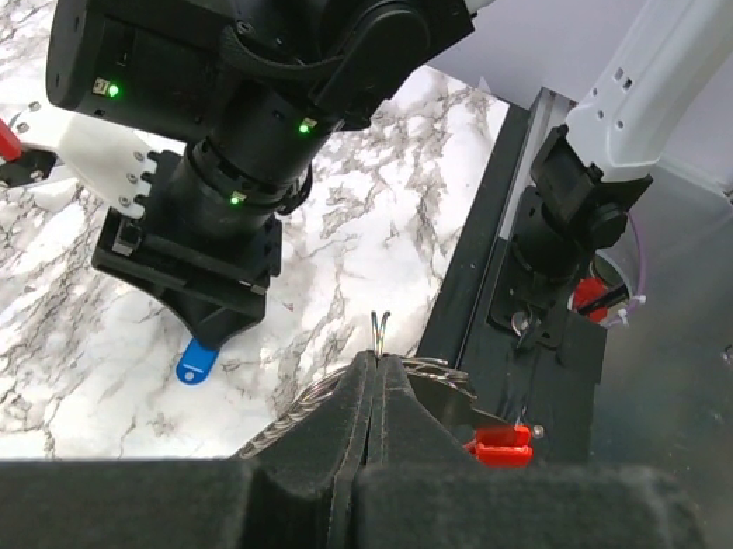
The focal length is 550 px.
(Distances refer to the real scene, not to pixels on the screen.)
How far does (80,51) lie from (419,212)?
0.369m

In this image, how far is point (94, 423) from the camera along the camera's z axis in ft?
1.179

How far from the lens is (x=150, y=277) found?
0.319 metres

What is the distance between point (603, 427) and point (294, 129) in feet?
1.161

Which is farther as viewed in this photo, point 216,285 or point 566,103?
point 566,103

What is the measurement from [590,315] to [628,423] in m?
0.110

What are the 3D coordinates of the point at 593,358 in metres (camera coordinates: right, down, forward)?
(0.206, 0.076, 0.484)

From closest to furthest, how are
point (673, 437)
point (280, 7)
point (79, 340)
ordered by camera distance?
1. point (280, 7)
2. point (79, 340)
3. point (673, 437)

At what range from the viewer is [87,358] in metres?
0.383

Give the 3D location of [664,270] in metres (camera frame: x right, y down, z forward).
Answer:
(0.327, -0.005, 0.581)

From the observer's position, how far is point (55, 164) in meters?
0.296

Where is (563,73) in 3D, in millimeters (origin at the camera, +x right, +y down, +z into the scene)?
(255, -260, 704)

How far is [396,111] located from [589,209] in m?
0.283

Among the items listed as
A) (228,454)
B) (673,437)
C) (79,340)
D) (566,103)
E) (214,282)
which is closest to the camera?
(214,282)

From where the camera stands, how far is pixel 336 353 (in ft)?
1.411

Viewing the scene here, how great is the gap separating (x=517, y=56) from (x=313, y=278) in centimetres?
44.5

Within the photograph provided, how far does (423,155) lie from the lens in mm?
598

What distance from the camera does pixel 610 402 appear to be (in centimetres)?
46.1

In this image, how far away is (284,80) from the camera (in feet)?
0.805

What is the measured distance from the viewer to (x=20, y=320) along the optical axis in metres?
0.388

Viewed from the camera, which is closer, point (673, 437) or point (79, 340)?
point (79, 340)

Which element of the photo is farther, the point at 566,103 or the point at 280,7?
the point at 566,103

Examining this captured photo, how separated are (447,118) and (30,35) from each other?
0.431 metres
